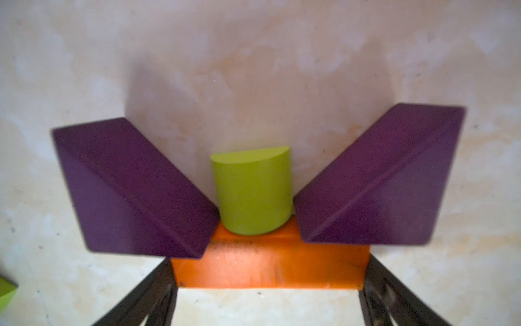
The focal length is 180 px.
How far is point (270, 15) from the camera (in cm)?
6.9
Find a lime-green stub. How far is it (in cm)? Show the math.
Position in the image: (252, 192)
Edge pixels: (216, 196), (291, 188)
Apparent size = √((291 - 216)² + (196 - 188)²) = 75 px
Physical size ≈ 3.1 cm
Depth = focal length × physical size / apparent size = 180 × 3.1 / 75 = 7.4 cm
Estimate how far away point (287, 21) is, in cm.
6.9
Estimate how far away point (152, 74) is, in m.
0.075
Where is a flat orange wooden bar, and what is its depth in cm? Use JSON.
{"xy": [269, 265], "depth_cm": 7.9}
